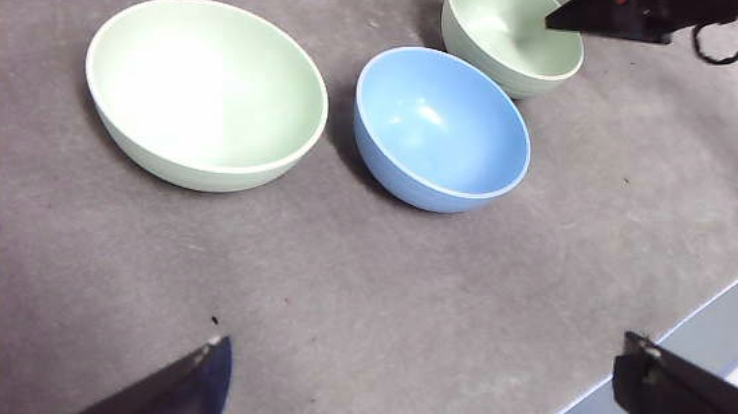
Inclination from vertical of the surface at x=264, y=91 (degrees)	40
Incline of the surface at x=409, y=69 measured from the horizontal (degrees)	65
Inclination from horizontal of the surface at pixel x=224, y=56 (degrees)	55
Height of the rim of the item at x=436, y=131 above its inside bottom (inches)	2.1
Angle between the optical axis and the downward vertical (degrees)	39
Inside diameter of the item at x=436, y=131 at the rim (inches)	5.1
